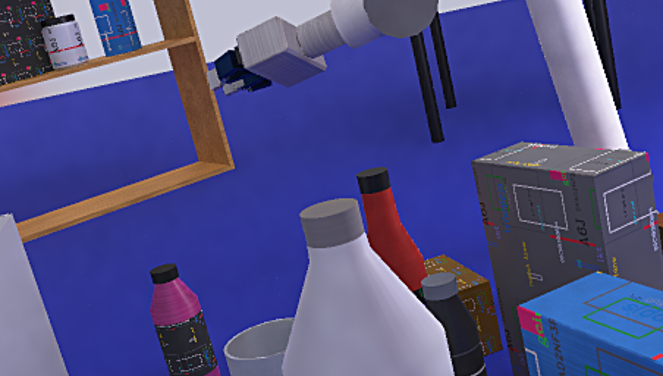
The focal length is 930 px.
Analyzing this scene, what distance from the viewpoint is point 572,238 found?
0.74 m

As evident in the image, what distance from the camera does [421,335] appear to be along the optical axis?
1.517 ft

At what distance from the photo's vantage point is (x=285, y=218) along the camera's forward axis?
171.3cm

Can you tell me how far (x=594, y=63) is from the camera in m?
1.11

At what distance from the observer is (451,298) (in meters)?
0.78

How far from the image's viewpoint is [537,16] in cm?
110.8

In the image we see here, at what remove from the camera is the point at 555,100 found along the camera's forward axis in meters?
2.17

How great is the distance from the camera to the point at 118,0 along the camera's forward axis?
2143 mm

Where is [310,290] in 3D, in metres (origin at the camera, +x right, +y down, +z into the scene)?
(-0.011, 0.051, 0.468)

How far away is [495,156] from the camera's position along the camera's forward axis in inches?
32.63
